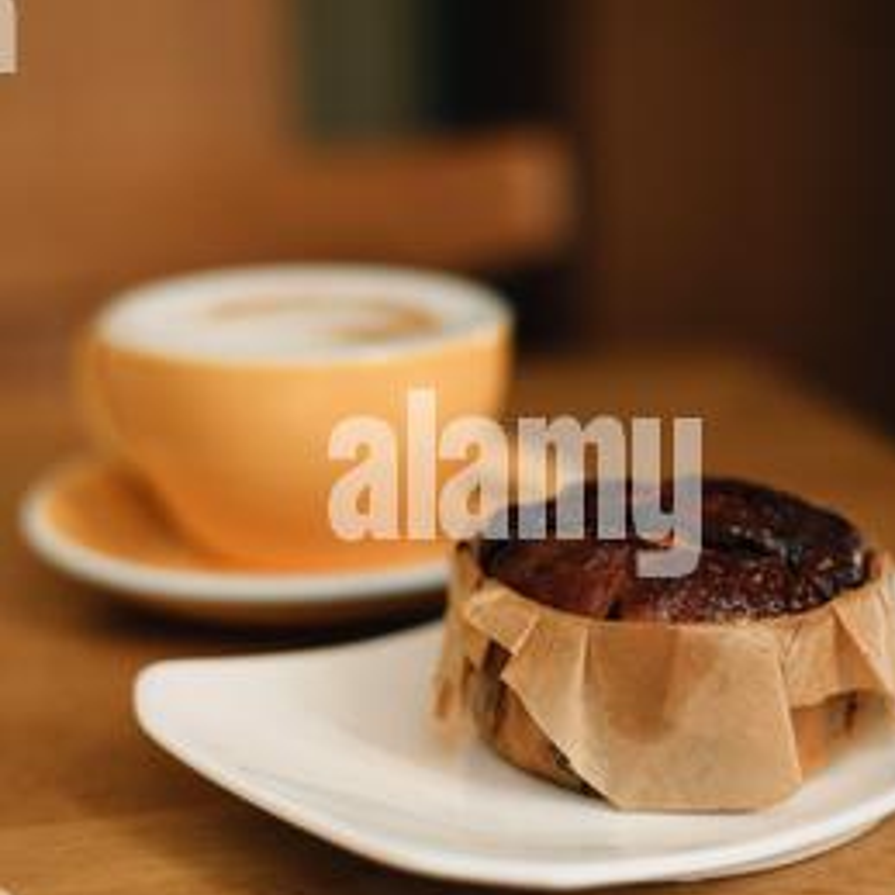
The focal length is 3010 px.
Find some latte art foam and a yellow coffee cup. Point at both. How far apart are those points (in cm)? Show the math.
Latte art foam: at (295, 312), depth: about 80.4 cm
Yellow coffee cup: at (281, 395), depth: about 73.7 cm
Offset across the image: about 2.5 cm
Depth offset = 80.4 - 73.7 = 6.7 cm
Distance = sqrt(offset across the image^2 + depth offset^2) = sqrt(2.5^2 + 6.7^2) = 7.2 cm
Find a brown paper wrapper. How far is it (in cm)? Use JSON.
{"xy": [668, 692], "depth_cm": 60.7}
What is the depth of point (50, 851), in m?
0.63
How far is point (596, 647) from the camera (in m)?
0.61
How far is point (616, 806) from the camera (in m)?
0.61
